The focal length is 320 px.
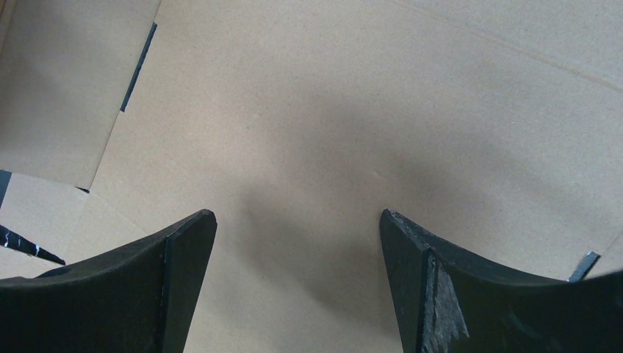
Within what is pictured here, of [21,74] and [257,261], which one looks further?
[21,74]

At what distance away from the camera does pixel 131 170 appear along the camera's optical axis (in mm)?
204

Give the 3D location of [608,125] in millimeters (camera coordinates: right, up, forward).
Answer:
(118, 22, 126)

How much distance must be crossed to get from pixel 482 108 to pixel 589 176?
5.0 cm

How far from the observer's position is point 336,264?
0.163m

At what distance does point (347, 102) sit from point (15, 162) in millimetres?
260

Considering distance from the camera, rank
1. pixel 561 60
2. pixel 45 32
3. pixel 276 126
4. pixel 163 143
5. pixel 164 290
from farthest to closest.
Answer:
pixel 45 32, pixel 163 143, pixel 276 126, pixel 561 60, pixel 164 290

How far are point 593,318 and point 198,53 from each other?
0.200 m

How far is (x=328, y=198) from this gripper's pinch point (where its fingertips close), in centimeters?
2.3

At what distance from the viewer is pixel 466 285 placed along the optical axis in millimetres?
70

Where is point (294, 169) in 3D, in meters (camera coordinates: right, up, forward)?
(-0.009, 0.005, 0.168)

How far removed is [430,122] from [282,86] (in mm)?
77

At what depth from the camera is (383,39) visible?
6.01 inches

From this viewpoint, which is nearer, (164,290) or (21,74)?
(164,290)

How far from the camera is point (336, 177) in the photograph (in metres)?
0.162

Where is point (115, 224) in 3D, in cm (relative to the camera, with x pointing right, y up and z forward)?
(-13.1, -3.0, 21.0)

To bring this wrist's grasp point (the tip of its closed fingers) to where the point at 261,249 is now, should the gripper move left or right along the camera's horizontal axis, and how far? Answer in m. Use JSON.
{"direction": "left", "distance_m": 0.020}

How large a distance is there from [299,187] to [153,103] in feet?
0.359

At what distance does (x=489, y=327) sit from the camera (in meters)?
0.061

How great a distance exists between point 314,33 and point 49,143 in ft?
0.683

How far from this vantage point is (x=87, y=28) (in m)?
0.214

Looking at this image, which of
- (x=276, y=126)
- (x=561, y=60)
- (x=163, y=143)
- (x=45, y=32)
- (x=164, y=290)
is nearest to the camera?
(x=164, y=290)

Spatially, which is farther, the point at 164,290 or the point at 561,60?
the point at 561,60

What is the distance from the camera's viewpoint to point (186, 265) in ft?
0.379

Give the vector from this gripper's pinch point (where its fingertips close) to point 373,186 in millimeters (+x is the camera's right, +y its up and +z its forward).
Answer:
(38, 14, 6)

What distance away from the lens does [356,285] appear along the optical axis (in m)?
0.160

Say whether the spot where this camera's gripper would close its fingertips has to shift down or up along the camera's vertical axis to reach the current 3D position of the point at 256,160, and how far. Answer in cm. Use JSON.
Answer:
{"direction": "up", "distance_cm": 2.8}
